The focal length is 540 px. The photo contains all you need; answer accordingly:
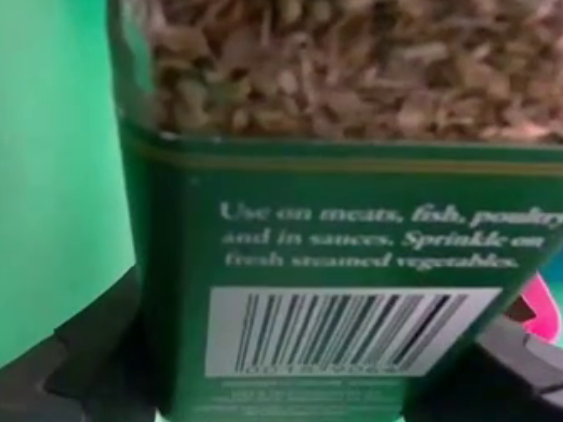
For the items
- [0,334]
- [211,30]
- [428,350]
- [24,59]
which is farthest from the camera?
[24,59]

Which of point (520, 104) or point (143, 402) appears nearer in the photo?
point (520, 104)

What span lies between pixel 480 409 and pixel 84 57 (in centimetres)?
36.2

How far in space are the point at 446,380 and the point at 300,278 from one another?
0.038m

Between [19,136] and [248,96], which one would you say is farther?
[19,136]

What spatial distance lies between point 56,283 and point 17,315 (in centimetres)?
2.6

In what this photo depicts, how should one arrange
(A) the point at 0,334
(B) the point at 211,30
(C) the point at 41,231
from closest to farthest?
(B) the point at 211,30, (A) the point at 0,334, (C) the point at 41,231

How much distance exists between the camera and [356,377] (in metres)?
0.078

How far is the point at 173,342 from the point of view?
6.8 cm

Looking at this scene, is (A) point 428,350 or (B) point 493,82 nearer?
(B) point 493,82

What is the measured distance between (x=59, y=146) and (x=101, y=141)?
0.087 ft

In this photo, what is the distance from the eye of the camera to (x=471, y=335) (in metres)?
0.073

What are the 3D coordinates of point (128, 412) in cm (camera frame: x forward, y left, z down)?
(7.9, 2.3, 3.0)

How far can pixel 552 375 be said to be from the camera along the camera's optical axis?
0.222 feet

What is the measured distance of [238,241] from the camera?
5.3 cm

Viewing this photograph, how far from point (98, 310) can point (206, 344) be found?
0.075 ft

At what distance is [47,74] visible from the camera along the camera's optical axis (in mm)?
352

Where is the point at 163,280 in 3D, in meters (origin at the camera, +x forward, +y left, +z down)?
(0.059, 0.013, 0.008)

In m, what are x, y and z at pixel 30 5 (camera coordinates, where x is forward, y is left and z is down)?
(0.374, 0.183, -0.150)

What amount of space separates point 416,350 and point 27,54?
36.3 centimetres

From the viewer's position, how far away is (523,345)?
0.076 meters

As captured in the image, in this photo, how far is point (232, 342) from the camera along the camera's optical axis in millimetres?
67

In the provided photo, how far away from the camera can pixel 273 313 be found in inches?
2.46
